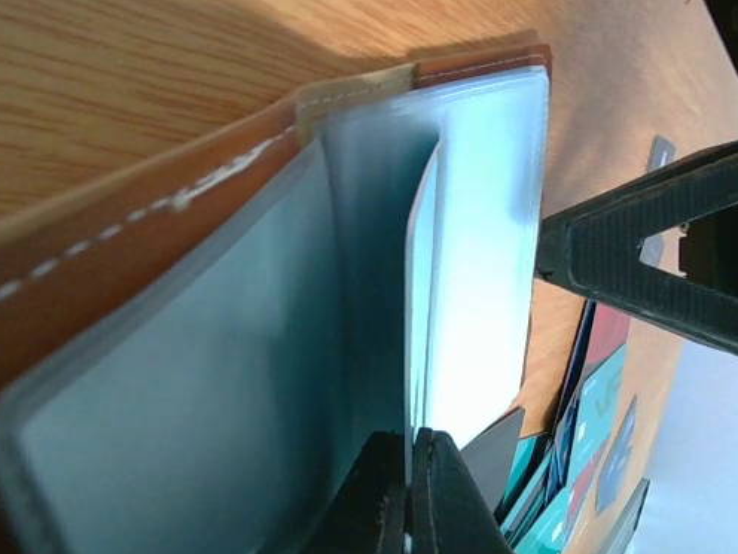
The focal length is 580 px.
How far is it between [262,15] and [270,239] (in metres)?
0.030

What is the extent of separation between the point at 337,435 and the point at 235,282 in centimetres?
4.1

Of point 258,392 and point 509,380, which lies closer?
point 258,392

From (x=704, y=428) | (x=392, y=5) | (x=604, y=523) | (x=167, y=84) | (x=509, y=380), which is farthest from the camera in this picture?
(x=704, y=428)

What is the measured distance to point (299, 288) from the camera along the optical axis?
9.1 cm

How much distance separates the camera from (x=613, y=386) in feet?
1.029

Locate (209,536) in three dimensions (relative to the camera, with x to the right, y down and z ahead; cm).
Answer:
(-2.2, 3.6, 8.4)

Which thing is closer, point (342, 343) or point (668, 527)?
point (342, 343)

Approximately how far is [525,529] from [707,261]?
0.137 m

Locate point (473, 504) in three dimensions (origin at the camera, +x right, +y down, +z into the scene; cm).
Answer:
(1.2, 2.6, 6.8)

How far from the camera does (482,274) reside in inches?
5.21

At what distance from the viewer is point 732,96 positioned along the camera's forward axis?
473 mm

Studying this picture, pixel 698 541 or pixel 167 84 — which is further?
pixel 698 541

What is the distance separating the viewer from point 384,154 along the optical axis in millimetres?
98

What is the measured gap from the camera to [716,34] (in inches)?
13.34

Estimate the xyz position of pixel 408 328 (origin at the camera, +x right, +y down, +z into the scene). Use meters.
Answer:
(0.007, 0.009, 0.104)

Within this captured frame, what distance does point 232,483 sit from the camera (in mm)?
86

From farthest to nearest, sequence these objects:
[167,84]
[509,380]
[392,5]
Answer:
[509,380], [392,5], [167,84]

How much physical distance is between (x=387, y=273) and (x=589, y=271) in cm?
5.5

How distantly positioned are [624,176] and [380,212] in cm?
18.9

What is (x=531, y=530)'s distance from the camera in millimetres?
250

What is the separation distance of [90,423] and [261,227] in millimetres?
32

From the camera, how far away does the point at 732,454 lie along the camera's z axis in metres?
0.714
